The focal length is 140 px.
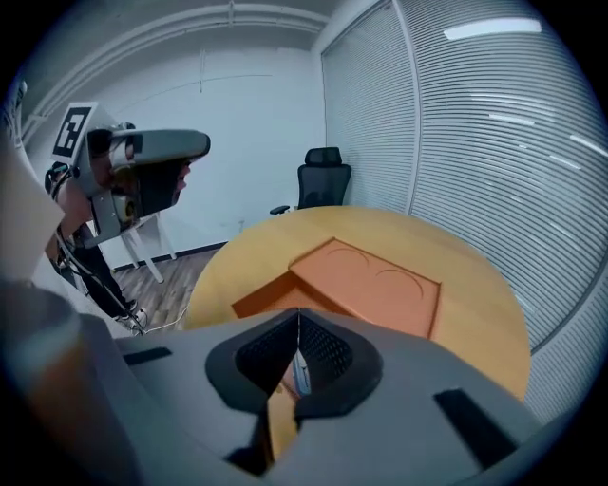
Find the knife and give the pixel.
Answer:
[296, 375]

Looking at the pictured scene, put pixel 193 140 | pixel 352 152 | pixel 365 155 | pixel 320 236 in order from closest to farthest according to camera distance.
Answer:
pixel 193 140, pixel 320 236, pixel 365 155, pixel 352 152

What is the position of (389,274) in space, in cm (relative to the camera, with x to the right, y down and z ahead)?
(14.9, 5.9, 22.3)

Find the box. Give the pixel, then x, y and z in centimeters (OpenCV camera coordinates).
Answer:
(366, 280), at (10.2, 6.5, 21.8)

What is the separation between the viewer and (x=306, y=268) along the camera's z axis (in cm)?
25.4

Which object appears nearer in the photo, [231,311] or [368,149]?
[231,311]

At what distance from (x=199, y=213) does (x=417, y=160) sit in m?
2.241

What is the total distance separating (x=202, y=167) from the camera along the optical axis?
1.385 meters

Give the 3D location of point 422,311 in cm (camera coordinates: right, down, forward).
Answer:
(16.6, 10.0, 15.5)

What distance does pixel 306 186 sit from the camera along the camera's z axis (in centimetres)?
139.7

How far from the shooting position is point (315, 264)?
262mm

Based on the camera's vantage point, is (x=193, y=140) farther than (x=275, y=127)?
No

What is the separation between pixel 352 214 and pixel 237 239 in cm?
54.4

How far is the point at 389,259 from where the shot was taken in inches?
14.54

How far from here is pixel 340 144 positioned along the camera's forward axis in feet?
4.200

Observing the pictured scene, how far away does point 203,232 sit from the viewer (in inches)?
68.25

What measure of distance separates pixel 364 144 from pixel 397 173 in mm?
413

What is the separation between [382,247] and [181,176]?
20.04 inches

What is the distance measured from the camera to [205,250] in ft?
6.054
